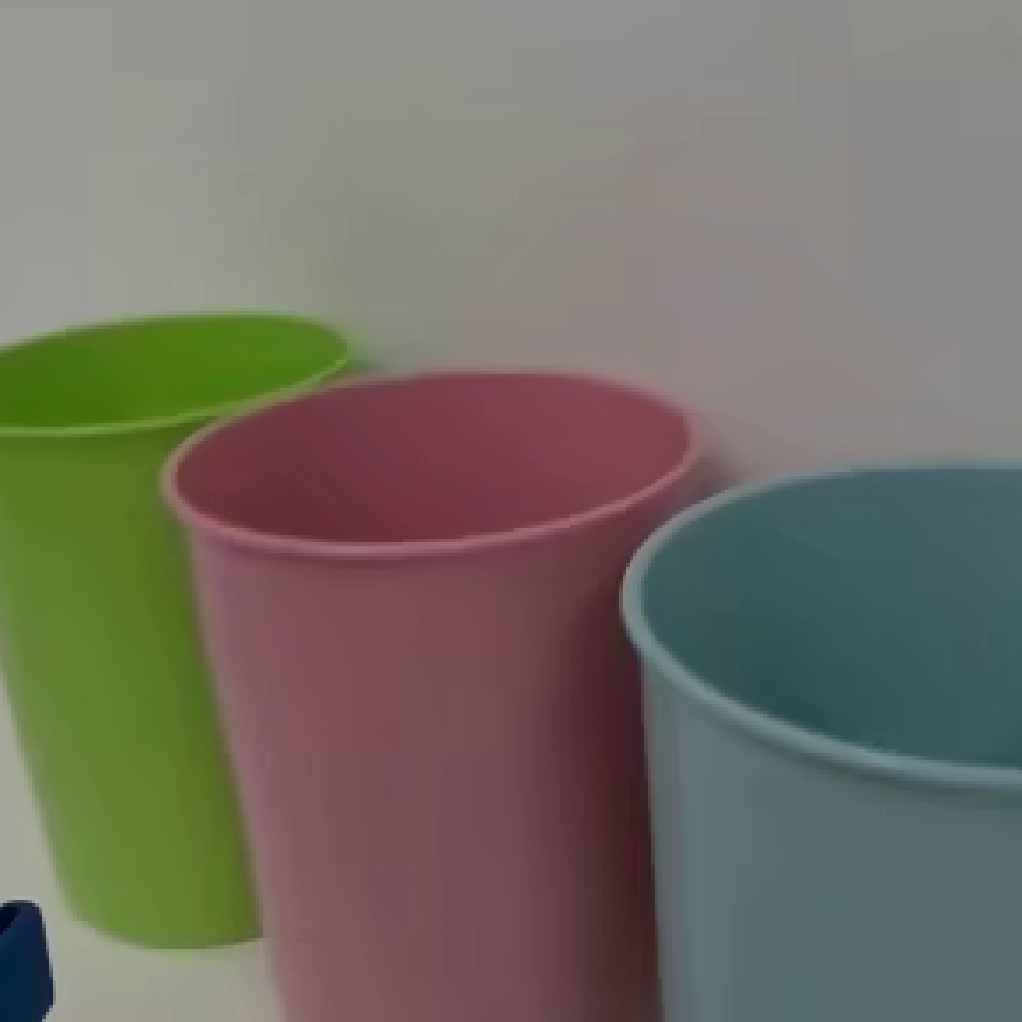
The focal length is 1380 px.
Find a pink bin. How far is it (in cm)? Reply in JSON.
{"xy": [446, 757], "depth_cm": 38.1}
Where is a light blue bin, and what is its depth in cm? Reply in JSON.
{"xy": [992, 981], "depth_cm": 26.2}
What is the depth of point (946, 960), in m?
0.264
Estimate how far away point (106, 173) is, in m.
0.672
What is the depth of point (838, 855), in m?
0.264
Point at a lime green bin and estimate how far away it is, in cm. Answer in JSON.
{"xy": [120, 617], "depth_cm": 49.1}
